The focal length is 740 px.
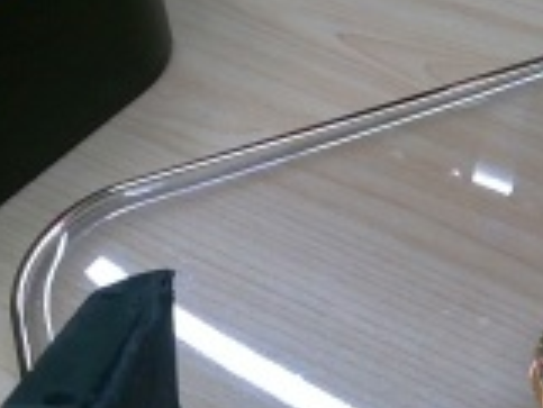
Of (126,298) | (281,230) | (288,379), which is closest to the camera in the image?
(126,298)

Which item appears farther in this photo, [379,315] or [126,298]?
[379,315]

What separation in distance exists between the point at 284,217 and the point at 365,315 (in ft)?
0.145

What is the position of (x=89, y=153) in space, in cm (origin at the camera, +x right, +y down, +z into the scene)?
(-6.2, -1.7, 25.7)

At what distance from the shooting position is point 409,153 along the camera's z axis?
0.242m

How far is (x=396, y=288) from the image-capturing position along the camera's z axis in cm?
20.5

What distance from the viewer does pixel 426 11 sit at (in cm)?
29.8

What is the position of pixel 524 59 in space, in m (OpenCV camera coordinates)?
(0.094, -0.053, 0.271)

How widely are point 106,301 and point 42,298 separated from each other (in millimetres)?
133

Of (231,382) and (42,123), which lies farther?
(42,123)

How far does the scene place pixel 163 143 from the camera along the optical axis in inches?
10.13

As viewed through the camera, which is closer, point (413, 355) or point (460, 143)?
point (413, 355)

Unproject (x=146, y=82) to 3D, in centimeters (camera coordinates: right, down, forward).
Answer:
(-4.5, -4.4, 27.7)

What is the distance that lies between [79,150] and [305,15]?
108 millimetres

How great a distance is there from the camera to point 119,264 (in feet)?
0.726

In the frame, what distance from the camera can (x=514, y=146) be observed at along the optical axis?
0.786 feet

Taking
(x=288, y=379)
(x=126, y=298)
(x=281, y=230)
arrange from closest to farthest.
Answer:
(x=126, y=298)
(x=288, y=379)
(x=281, y=230)

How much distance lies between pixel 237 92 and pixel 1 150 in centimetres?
8.4

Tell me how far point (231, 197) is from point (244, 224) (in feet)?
0.041

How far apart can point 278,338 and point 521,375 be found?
0.064m

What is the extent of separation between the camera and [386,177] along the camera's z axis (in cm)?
23.6

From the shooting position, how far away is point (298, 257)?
217 millimetres

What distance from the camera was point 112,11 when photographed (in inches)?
9.81
